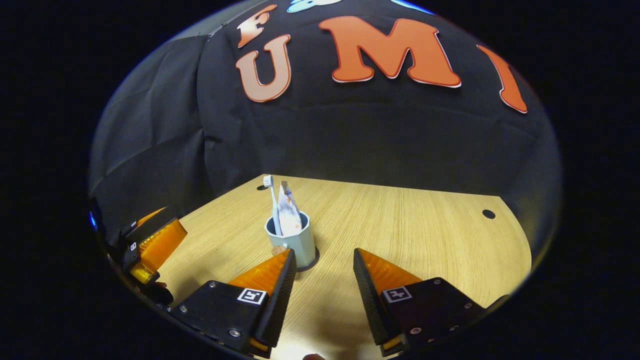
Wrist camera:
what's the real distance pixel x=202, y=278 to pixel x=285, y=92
Approximately 62.9 centimetres

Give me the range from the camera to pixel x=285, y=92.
Approximately 44.4 centimetres

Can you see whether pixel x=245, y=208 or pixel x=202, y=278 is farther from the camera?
Pixel x=245, y=208

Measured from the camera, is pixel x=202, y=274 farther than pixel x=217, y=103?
No

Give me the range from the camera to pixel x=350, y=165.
Approximately 54.5 centimetres

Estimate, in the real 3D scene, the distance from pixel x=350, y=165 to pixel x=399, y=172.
Approximately 16.9 centimetres

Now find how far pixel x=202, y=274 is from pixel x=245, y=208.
Approximately 29.6 centimetres

